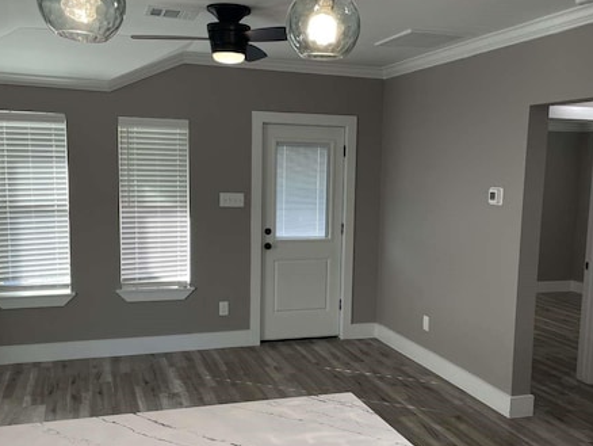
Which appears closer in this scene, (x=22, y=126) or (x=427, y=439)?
(x=427, y=439)

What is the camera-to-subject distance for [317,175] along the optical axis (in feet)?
18.5

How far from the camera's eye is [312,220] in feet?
18.7

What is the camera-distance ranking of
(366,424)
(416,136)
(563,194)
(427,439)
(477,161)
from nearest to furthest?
(366,424)
(427,439)
(477,161)
(416,136)
(563,194)

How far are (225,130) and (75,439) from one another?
13.0 ft

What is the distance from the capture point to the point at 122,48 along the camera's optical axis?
4.47m

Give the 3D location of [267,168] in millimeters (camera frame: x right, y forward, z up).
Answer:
(-252, 5495, 468)

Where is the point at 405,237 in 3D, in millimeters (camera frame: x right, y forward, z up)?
(936, 5377, -129)

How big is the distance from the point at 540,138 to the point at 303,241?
2359 millimetres

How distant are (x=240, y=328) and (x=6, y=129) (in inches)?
97.2

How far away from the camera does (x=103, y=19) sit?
4.84ft

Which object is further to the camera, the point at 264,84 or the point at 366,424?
the point at 264,84

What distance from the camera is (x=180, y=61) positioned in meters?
5.14

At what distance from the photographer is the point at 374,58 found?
5.20m

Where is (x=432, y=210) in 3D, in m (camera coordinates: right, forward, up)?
(1.08, 4.96, 0.09)

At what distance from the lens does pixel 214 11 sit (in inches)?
142

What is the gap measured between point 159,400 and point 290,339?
1715 mm

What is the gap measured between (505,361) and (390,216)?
1890 millimetres

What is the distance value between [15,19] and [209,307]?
8.76ft

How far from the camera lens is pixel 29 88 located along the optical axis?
4.83 m

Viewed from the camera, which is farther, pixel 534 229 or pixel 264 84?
pixel 264 84

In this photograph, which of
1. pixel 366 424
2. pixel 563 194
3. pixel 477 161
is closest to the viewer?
pixel 366 424

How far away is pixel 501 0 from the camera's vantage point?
3.40 metres
